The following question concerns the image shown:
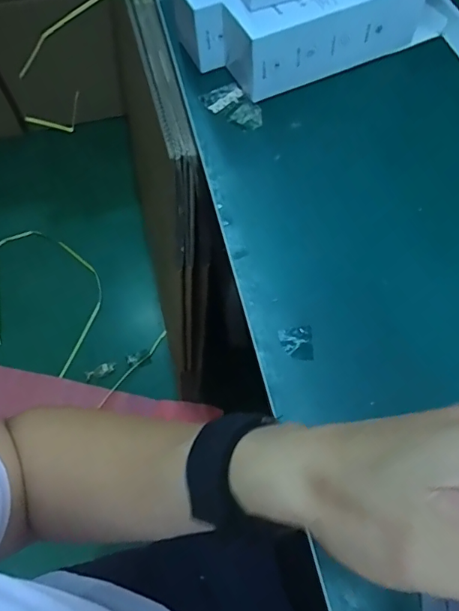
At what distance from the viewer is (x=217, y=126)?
0.491 meters

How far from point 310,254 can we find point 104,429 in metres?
0.217

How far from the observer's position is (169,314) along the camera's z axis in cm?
122.7

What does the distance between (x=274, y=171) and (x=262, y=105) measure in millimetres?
96

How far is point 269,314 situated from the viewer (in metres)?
0.375

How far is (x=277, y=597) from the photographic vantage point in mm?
431

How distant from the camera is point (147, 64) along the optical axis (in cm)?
57.4

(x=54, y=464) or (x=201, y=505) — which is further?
(x=54, y=464)

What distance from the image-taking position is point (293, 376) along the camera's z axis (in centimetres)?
34.9

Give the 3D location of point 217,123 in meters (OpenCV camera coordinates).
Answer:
(-0.013, -0.189, 0.492)

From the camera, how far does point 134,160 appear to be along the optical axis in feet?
4.878

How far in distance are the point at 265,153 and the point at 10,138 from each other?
141.2 centimetres

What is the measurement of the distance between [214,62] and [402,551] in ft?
1.684

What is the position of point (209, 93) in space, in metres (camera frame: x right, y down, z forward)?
(-0.021, -0.224, 0.501)

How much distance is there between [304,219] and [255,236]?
47 mm

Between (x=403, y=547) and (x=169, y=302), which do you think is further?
(x=169, y=302)

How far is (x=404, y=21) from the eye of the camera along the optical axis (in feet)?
1.595

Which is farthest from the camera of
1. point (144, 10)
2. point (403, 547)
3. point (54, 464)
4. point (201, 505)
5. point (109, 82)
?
point (109, 82)

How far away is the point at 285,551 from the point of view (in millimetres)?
442

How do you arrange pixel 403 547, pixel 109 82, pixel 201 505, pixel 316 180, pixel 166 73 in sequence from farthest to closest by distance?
1. pixel 109 82
2. pixel 166 73
3. pixel 316 180
4. pixel 201 505
5. pixel 403 547

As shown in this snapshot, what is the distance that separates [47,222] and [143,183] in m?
0.314

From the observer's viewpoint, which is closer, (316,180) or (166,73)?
(316,180)

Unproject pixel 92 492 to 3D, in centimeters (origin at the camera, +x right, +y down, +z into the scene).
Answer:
(-7.5, 10.3, 26.0)
